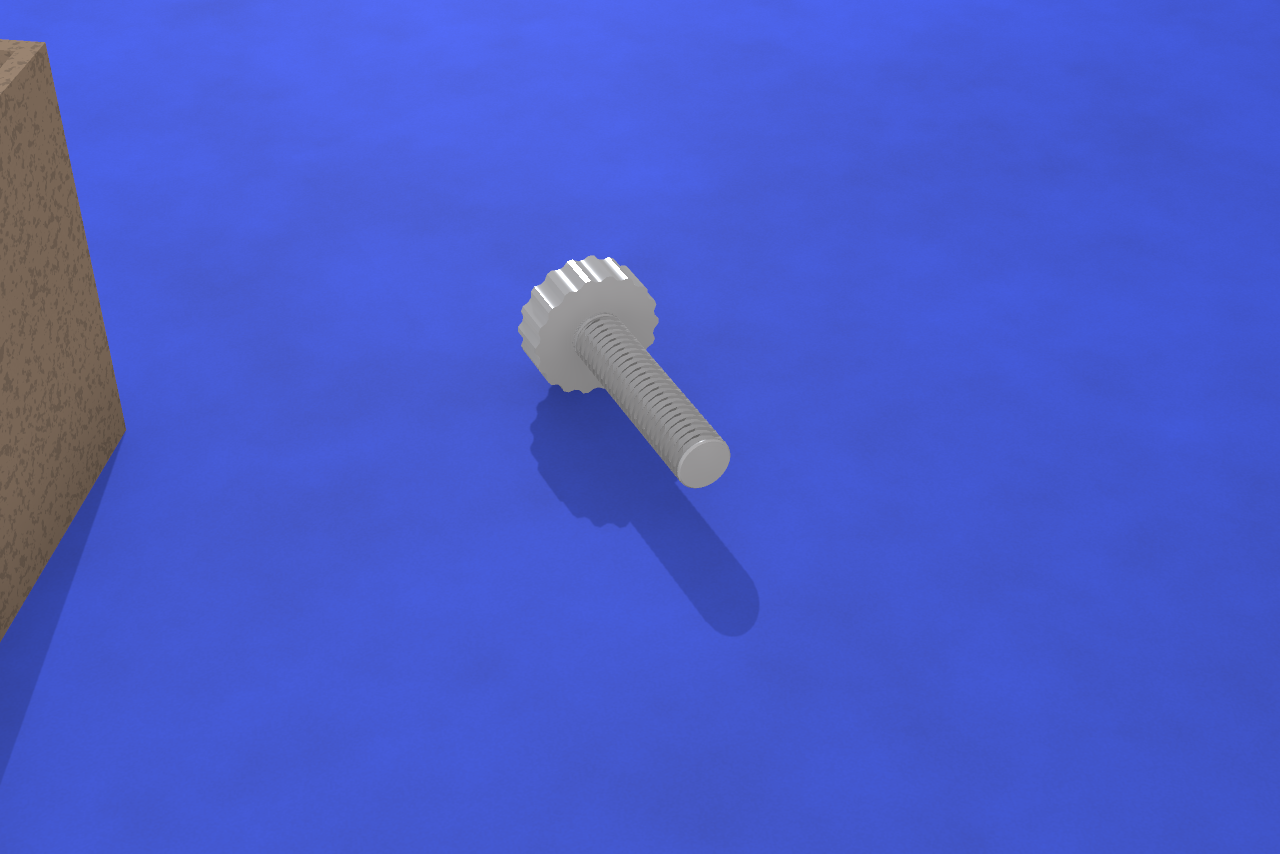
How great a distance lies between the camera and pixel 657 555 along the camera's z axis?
1.696 ft

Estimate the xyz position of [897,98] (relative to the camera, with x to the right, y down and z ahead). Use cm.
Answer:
(9.2, -11.7, 71.0)

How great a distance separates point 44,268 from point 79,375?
0.038 meters

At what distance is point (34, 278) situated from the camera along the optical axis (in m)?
0.493

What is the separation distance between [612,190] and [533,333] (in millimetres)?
119

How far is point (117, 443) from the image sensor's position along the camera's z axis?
55.5 centimetres

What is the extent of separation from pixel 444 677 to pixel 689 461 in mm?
85

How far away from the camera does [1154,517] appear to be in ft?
1.730

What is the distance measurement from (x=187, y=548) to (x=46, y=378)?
57mm

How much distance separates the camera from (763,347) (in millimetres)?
590

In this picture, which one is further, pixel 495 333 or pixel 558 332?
pixel 495 333

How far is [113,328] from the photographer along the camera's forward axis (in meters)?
0.600

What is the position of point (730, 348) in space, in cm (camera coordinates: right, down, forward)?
(2.7, -2.3, 59.0)

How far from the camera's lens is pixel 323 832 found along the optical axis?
0.444m

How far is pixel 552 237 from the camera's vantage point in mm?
639

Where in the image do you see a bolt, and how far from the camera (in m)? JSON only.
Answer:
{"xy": [606, 348], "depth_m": 0.548}

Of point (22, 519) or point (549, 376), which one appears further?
point (549, 376)

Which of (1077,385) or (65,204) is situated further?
(1077,385)
